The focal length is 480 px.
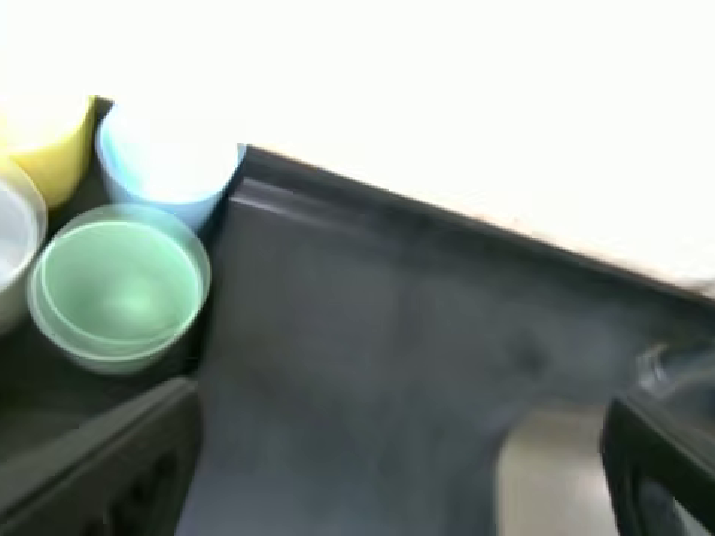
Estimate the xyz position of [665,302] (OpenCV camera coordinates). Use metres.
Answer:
(0.358, 0.041, 0.543)

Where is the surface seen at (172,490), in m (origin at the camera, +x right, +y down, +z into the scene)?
(-0.033, 0.040, 0.088)

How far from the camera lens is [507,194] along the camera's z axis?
39.5 cm

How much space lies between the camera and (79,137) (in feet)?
0.94

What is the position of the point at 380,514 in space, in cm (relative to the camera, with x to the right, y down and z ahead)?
(1.7, 17.5, 34.1)

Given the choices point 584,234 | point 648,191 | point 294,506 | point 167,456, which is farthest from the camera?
point 584,234

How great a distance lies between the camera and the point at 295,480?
12.90 inches

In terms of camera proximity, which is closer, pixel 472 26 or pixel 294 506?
pixel 472 26

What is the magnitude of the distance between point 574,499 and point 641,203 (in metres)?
0.26

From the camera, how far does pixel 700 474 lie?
66mm

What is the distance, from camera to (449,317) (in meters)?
0.44

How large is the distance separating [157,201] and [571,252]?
0.37 metres

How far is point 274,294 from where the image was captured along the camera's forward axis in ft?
1.25

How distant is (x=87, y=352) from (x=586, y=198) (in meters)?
0.37

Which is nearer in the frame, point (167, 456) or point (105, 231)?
point (167, 456)

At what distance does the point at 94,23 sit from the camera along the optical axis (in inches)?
11.05

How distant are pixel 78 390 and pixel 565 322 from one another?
445 mm

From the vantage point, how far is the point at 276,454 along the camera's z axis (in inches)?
13.00

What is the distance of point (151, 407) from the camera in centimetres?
8.4

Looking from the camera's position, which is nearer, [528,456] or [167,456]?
[167,456]

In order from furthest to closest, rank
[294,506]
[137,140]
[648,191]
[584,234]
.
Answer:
[584,234]
[648,191]
[294,506]
[137,140]

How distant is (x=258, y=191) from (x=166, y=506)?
334 millimetres

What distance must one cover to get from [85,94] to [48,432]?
0.20 meters
